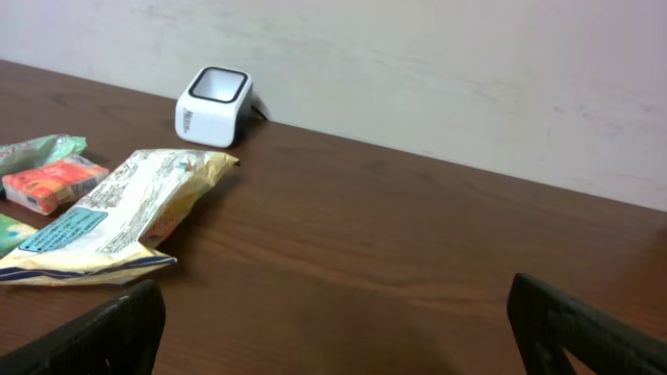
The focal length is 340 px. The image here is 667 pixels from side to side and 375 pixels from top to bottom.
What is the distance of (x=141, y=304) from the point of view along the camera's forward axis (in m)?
0.083

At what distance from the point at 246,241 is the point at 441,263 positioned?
0.210 metres

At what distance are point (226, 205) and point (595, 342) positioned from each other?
0.369 metres

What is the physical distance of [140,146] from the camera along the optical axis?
1.536ft

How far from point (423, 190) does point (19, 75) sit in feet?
2.412

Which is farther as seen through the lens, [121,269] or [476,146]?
[476,146]

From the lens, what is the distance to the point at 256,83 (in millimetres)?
598

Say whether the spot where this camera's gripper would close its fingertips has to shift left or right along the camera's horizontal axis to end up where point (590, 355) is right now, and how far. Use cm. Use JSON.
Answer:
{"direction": "right", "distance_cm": 5.2}

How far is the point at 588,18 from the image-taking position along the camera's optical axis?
48.3 cm

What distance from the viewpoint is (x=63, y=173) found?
0.336 m

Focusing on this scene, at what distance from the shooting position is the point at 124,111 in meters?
0.554

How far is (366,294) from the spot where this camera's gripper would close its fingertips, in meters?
0.232

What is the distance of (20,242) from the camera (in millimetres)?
260

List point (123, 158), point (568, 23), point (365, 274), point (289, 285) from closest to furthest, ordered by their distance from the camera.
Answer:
point (289, 285)
point (365, 274)
point (123, 158)
point (568, 23)

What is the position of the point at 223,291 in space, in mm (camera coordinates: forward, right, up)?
(291, -92, -91)

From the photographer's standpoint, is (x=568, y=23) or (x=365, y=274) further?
(x=568, y=23)

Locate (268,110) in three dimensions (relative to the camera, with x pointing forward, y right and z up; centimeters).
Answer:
(62.0, -11.4, 13.7)

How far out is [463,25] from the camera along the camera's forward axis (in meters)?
0.508

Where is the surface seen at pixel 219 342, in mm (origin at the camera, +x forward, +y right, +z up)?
(251, -83, -117)

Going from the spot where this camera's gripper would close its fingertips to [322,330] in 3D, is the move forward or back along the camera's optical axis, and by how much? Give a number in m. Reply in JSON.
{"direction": "forward", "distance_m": 0.179}

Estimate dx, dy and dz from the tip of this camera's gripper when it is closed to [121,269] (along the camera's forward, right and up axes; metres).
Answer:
(0.144, -0.149, -0.025)

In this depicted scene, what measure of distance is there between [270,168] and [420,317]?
0.925 feet

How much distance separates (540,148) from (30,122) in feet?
2.594

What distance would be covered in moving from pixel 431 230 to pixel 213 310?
0.879ft

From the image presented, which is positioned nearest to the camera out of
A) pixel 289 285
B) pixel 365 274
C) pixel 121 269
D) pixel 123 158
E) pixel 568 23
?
pixel 121 269

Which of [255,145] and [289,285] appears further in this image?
[255,145]

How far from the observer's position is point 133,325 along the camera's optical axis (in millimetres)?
79
